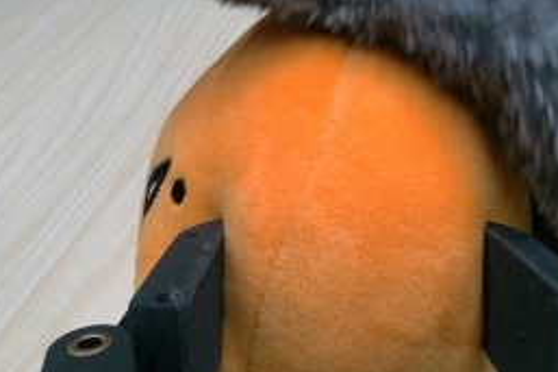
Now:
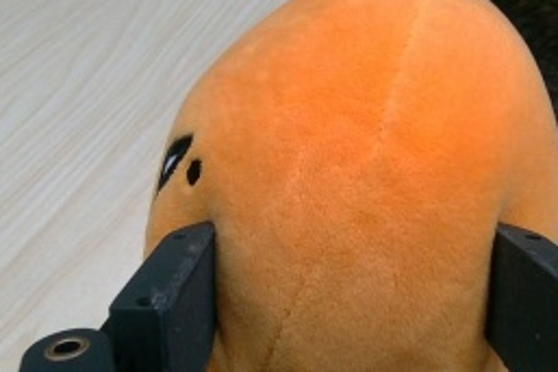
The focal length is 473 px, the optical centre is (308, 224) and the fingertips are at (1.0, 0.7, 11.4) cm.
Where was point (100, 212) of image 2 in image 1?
[106, 245]
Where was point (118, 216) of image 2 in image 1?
[123, 248]
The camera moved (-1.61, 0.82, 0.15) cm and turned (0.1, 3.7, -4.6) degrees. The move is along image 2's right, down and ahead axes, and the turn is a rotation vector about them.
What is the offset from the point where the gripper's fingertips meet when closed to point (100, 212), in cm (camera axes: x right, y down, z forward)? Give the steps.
Same point in image 1: (106, 245)
Lens distortion: small
Corrected for the turn = (106, 245) rotated by (-0.1, -3.7, 4.6) degrees = (68, 228)
Disparity in x = 68 - 100 = -32 px
Pixels from centre = 68 - 308 = -240 px
Depth = (focal length × move right - pixels from centre × move ahead) / disparity = (473 × (-1.61) - (-240) × 0.15) / (-32) = (-761.53 - (-36)) / (-32) = -725.53 / (-32) = 22.7 cm
Right of the camera = (x - centre x) × depth / focal length = (100 - 308) × 22.7 / 473 = -10.0 cm
Down from the camera = (y - centre y) × depth / focal length = (212 - 224) × 22.7 / 473 = -0.6 cm
Offset = (right, down, depth) - fingertips = (-10.0, -0.6, 22.7) - (1.0, 0.7, 11.4) = (-11.0, -1.3, 11.3) cm
Between the fingers? no
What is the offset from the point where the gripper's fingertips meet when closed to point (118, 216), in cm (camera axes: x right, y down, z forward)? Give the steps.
Same point in image 1: (123, 248)
Lens distortion: small
Corrected for the turn = (123, 248) rotated by (-0.1, -3.7, 4.6) degrees = (85, 233)
Disparity in x = 85 - 118 = -33 px
Pixels from centre = 85 - 308 = -223 px
Depth = (focal length × move right - pixels from centre × move ahead) / disparity = (473 × (-1.61) - (-223) × 0.15) / (-33) = (-761.53 - (-33.45)) / (-33) = -728.08 / (-33) = 22.1 cm
Right of the camera = (x - centre x) × depth / focal length = (118 - 308) × 22.1 / 473 = -8.9 cm
Down from the camera = (y - centre y) × depth / focal length = (216 - 224) × 22.1 / 473 = -0.4 cm
Offset = (right, down, depth) - fingertips = (-8.9, -0.4, 22.1) - (1.0, 0.7, 11.4) = (-9.9, -1.1, 10.7) cm
Between the fingers? no
